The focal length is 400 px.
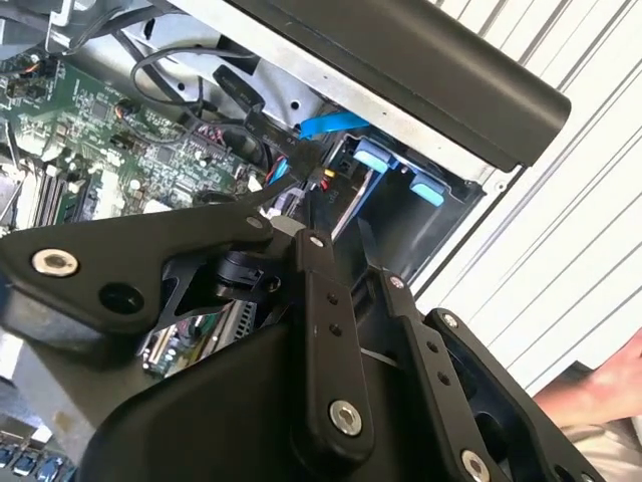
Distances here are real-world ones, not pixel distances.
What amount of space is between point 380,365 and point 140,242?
0.060 meters

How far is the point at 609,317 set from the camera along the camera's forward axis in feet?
1.296

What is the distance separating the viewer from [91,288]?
0.068 metres

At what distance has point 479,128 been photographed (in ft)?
0.530

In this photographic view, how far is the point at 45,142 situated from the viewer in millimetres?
333

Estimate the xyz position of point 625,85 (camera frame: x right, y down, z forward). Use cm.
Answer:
(23.1, -11.6, 29.7)

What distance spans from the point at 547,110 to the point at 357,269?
103 mm

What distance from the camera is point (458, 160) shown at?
17.0 cm

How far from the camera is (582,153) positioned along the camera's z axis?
322 mm

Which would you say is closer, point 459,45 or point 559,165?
point 459,45

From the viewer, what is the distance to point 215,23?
0.151 m

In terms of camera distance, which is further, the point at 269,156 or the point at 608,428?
the point at 608,428

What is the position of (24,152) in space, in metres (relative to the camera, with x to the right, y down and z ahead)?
(-0.254, -0.075, 0.338)

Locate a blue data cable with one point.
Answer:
(331, 123)

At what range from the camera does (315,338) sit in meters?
0.080

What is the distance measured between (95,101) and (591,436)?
86.8cm

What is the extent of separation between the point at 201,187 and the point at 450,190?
0.225 metres

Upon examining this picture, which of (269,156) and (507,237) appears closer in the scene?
(269,156)
